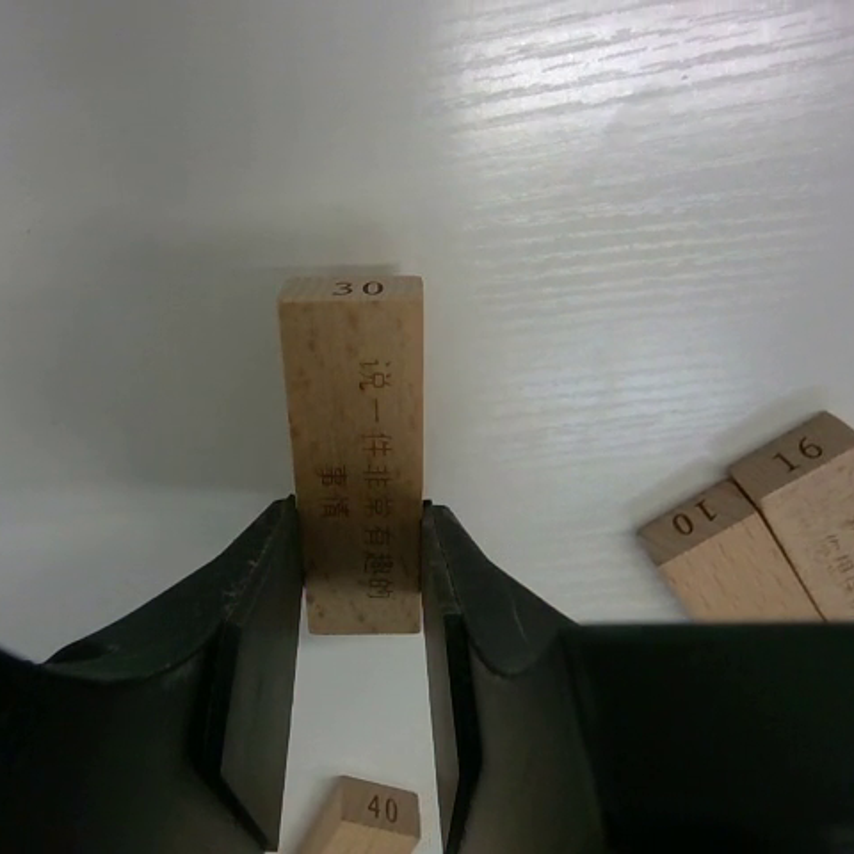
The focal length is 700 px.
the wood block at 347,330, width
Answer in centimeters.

2.3 centimeters.

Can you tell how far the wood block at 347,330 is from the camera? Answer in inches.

4.5 inches.

